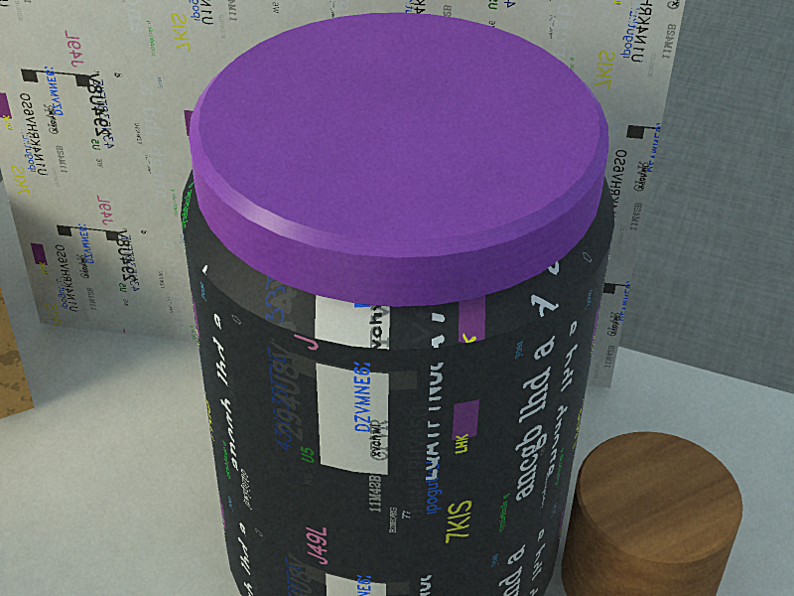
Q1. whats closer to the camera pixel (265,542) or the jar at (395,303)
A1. the jar at (395,303)

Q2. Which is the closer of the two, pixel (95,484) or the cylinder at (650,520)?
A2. the cylinder at (650,520)

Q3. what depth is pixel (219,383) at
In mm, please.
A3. approx. 242 mm

